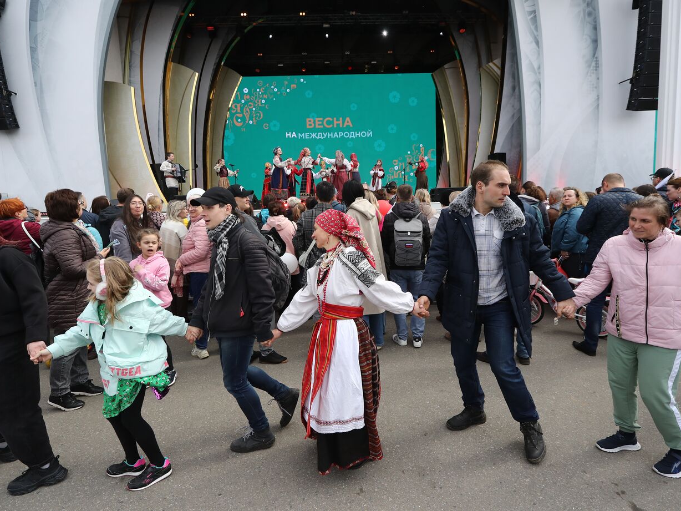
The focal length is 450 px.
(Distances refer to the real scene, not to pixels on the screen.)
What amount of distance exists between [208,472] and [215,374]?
5.11 feet

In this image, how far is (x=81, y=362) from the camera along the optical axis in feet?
12.7

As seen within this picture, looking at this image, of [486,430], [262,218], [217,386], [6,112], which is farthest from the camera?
[6,112]

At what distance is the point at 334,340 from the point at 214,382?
2.00 m

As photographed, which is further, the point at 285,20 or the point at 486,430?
the point at 285,20

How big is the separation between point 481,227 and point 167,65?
16.1 meters

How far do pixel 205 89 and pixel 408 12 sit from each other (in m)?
8.68

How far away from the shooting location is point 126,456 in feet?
8.70

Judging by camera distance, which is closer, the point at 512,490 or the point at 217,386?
the point at 512,490

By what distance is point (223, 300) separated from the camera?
2702mm

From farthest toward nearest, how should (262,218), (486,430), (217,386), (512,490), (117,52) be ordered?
(117,52), (262,218), (217,386), (486,430), (512,490)

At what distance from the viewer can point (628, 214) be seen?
4254 mm

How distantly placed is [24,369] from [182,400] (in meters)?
1.37

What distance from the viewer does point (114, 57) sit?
44.6 feet

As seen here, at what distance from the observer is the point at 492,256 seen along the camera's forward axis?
271 cm

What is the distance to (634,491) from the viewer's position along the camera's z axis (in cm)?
245

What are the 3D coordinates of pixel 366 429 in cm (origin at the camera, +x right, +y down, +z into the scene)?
(15, 102, 263)

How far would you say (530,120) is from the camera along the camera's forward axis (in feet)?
37.7

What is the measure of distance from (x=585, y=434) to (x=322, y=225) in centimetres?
226

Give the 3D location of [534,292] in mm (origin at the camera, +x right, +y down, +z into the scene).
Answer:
(2282, 438, 5300)

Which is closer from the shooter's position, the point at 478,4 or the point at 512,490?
the point at 512,490

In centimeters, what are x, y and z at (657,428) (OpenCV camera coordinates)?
(181, 99, 259)

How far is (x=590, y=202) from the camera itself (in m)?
4.37
